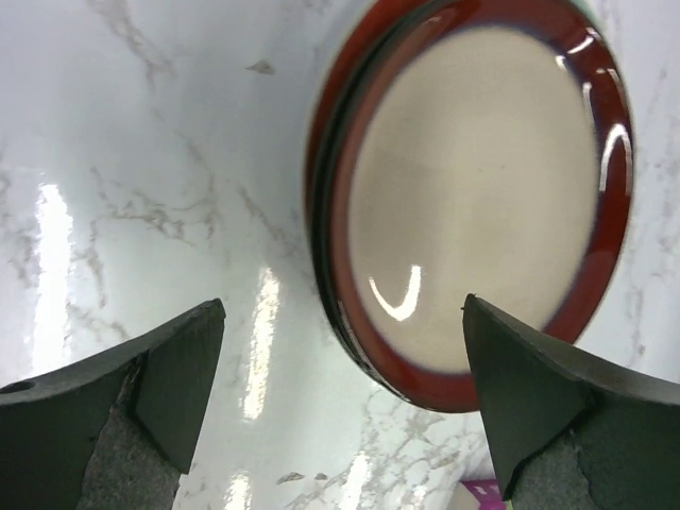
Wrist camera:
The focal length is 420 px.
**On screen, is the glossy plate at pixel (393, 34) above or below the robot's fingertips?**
In the shot, the glossy plate at pixel (393, 34) is above the robot's fingertips.

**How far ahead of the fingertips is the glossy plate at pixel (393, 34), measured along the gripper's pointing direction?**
Along the tool axis, the glossy plate at pixel (393, 34) sits beyond the tool tip by 82 millimeters.

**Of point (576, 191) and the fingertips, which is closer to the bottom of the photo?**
The fingertips are nearer the bottom of the photo than point (576, 191).

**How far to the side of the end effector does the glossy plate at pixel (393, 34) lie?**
Lining my fingers up with the glossy plate at pixel (393, 34) takes a sideways move of 20 millimeters right.

